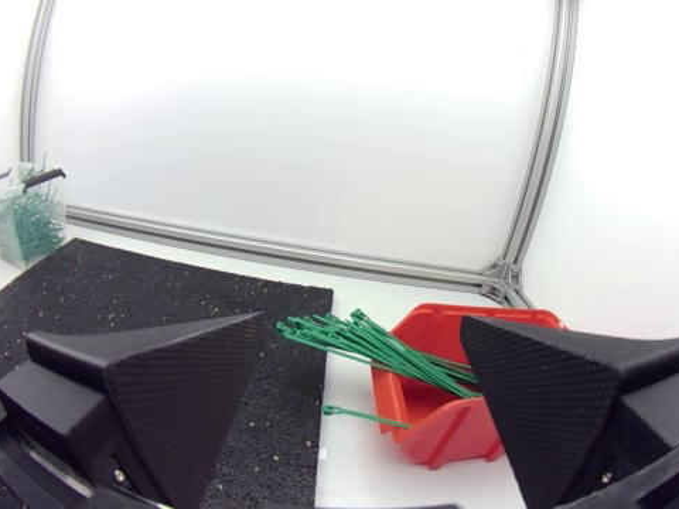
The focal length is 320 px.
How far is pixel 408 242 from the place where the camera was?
0.65 m

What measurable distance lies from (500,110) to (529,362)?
0.62 meters

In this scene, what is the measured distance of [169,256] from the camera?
58.8cm

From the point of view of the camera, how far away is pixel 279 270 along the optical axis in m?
0.62

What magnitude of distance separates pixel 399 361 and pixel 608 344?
29.8 centimetres

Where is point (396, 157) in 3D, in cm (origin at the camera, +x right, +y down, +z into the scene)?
(10.7, -18.4, 58.4)

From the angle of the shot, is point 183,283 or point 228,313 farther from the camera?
point 183,283

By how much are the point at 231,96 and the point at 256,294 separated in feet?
1.24

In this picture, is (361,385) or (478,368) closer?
(478,368)

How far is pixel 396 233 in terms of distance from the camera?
25.48 inches

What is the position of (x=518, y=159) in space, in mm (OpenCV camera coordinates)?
(364, -194, 564)

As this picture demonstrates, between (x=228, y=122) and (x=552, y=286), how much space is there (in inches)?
27.32

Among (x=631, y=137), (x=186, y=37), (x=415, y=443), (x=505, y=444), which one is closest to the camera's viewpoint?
(x=505, y=444)

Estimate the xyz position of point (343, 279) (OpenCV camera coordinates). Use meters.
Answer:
(0.007, 0.048, 0.627)

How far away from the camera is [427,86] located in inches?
20.56

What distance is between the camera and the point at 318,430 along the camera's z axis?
297 millimetres

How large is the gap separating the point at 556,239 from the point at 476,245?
184 mm

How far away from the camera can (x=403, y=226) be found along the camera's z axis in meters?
0.64

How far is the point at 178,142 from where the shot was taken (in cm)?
58.8

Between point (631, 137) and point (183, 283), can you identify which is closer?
point (631, 137)

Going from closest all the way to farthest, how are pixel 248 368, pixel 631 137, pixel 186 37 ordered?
pixel 248 368, pixel 631 137, pixel 186 37

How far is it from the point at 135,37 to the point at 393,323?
809mm

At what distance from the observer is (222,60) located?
0.52 meters
